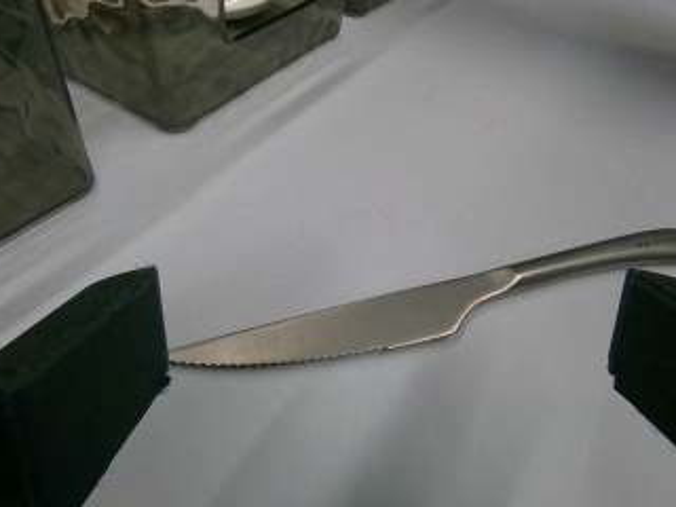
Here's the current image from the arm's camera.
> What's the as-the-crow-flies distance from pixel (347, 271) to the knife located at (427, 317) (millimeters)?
35 mm.
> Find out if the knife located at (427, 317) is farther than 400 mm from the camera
No.
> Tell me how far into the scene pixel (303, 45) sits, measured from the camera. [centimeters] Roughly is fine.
26 cm.
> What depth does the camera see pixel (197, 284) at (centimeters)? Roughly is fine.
16 cm.
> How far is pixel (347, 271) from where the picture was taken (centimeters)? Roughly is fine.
18 cm.
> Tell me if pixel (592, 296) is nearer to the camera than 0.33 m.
Yes.
